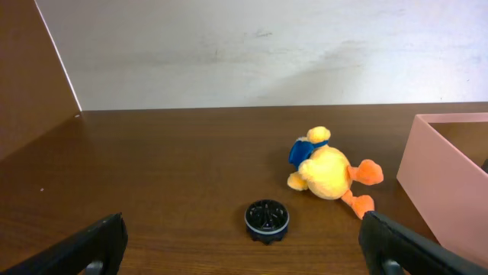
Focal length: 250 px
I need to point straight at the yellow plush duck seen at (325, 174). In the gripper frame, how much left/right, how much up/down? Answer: Right: 10.0 centimeters / down: 10.2 centimeters
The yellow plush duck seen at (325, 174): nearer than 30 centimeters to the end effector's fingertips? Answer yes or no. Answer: Yes
